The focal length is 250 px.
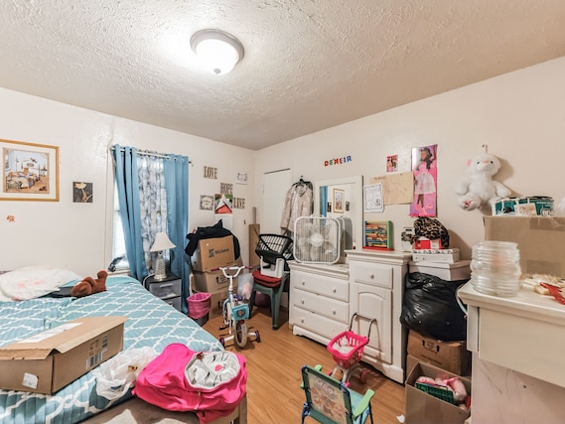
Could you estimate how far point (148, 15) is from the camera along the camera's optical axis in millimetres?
1335

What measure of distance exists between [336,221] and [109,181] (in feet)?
8.35

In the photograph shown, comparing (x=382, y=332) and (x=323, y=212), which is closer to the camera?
(x=382, y=332)

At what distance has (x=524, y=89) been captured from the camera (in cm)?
176

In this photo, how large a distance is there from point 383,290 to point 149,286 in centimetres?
238

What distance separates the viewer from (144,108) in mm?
2516

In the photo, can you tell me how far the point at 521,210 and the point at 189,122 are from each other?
120 inches

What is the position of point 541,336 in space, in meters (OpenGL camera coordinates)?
(0.63, -0.30, -0.59)

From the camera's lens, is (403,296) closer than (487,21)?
No

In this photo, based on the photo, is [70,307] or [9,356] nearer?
[9,356]

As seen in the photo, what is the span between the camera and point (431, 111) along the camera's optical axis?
2200mm

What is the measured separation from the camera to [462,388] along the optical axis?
56.0 inches

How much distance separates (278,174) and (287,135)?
591 millimetres

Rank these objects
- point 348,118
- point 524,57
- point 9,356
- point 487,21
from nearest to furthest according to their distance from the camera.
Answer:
point 9,356, point 487,21, point 524,57, point 348,118

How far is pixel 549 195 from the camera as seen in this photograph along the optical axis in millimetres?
1671

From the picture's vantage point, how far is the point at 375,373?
2.06 meters

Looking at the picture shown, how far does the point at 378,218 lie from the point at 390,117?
103 centimetres

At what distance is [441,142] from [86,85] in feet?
10.1

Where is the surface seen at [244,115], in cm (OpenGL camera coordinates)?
(-41, 104, -266)

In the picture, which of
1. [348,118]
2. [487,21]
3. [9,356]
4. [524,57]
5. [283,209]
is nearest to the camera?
[9,356]

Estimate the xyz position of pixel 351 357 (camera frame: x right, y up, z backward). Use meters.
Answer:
(0.51, -1.08, -1.81)

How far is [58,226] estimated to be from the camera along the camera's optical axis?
7.98 ft

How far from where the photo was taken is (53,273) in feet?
6.98
